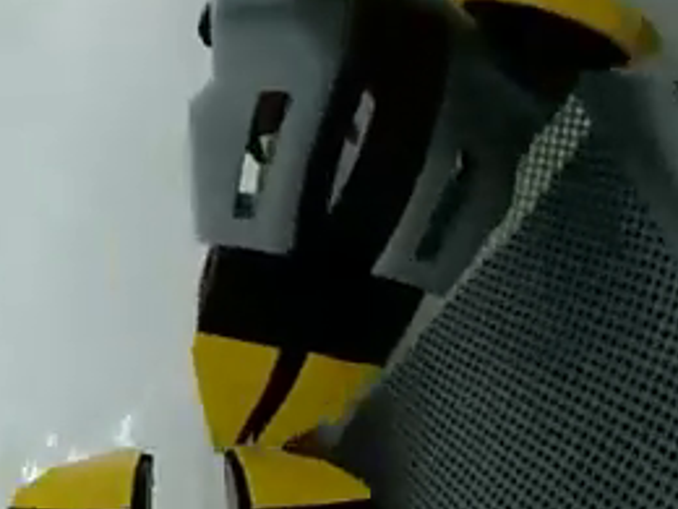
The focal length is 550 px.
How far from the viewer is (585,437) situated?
169 millimetres

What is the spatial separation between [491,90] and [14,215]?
248 millimetres

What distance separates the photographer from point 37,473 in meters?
0.190

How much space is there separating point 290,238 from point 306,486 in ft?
0.176

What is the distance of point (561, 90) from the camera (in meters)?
0.114

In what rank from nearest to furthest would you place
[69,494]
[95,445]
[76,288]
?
[69,494], [95,445], [76,288]

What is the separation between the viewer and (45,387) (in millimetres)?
211

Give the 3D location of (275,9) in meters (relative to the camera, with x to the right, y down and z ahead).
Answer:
(-0.010, -0.045, 0.095)

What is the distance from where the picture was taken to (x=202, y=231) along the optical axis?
0.383ft

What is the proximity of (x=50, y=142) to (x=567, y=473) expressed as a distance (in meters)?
0.307

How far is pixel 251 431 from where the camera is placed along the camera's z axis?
0.151 m

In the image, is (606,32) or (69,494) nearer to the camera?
(606,32)

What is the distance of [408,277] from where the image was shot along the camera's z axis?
13.2cm

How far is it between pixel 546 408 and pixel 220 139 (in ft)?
0.488

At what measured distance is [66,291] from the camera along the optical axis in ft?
0.781

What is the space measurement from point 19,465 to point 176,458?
6.6cm

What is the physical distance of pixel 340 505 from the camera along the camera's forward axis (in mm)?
89

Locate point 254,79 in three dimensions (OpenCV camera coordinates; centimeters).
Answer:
(-1.6, -3.4, 10.2)

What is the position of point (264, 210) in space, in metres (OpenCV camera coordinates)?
(-0.016, -0.009, 0.117)

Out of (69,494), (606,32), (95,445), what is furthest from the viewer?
(95,445)

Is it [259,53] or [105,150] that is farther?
[105,150]

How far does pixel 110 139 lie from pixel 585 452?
0.285 metres

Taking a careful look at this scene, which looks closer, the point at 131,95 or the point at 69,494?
the point at 69,494
